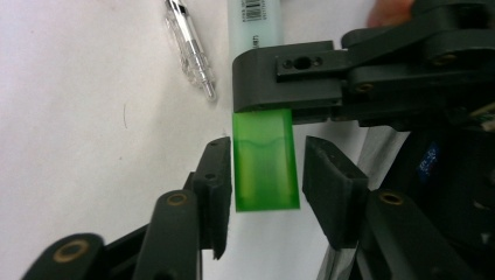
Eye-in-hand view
<question>Hey, which is nearer the camera, the surface at column 50, row 76 or the surface at column 302, row 61? Use a full sentence.</question>
<answer>Of the surface at column 302, row 61 and the surface at column 50, row 76, the one nearer the lens is the surface at column 302, row 61.</answer>
<question>Hey, which is nearer the camera, the surface at column 324, row 176 or the surface at column 299, row 242? Use a full sentence.</question>
<answer>Of the surface at column 299, row 242 and the surface at column 324, row 176, the one nearer the lens is the surface at column 324, row 176.</answer>
<question>Hey, which is nearer the camera, the translucent green cap at column 265, row 175 or the surface at column 38, row 37? Use a full sentence.</question>
<answer>Of the surface at column 38, row 37 and the translucent green cap at column 265, row 175, the one nearer the lens is the translucent green cap at column 265, row 175.</answer>
